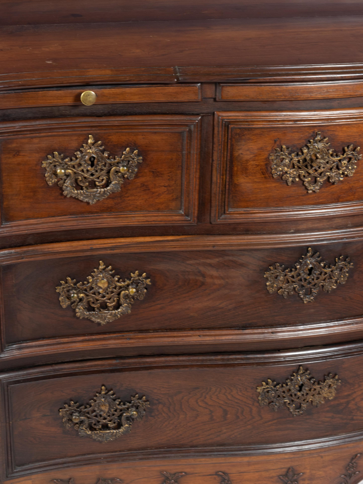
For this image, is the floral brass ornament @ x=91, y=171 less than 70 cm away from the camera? No
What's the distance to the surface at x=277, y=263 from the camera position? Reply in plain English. Measured from the camera, the surface at x=277, y=263 is 147.6 cm away.
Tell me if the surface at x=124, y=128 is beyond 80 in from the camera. No
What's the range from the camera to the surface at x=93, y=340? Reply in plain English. The surface at x=93, y=340 has a depth from the camera of 147.7 cm.
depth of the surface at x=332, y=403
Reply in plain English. From the viewpoint of this photo, the surface at x=332, y=403 is 159.6 cm away.
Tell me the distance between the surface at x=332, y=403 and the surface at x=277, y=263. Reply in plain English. The surface at x=332, y=403 and the surface at x=277, y=263 are 31.4 cm apart.
